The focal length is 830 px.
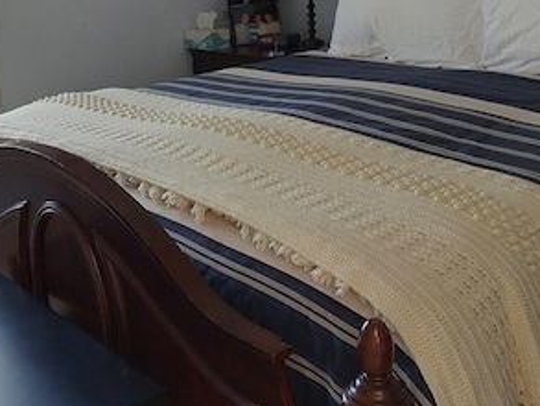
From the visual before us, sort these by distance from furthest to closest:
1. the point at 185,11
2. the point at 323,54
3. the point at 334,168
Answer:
the point at 185,11, the point at 323,54, the point at 334,168

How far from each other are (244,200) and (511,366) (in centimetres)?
54

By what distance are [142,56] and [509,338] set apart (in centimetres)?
268

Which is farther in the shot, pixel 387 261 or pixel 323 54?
pixel 323 54

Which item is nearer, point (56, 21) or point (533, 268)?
point (533, 268)

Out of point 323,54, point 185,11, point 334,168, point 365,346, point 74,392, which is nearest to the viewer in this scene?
point 365,346

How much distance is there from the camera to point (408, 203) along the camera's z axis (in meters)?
1.58

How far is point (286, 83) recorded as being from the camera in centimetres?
269

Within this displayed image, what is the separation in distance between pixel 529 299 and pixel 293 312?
39 cm

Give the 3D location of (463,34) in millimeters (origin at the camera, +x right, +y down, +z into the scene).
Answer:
(650, -574, 2842)

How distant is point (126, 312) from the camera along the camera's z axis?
168cm

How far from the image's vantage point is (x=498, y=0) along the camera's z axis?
2727mm

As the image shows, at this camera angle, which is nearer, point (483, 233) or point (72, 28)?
point (483, 233)

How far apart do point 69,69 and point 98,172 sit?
1.98m

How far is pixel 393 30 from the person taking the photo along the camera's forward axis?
299 centimetres

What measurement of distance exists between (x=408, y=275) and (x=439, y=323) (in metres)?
0.09

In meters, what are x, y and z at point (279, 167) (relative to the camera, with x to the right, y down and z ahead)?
(0.02, -0.08, 1.79)

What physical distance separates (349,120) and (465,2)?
3.08 ft

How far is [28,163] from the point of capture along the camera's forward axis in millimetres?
1845

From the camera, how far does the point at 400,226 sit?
1.49 metres

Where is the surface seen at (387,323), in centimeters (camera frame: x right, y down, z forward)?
(18, 18, 132)

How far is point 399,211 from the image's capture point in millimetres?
1545

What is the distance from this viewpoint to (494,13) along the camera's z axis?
2.73 metres
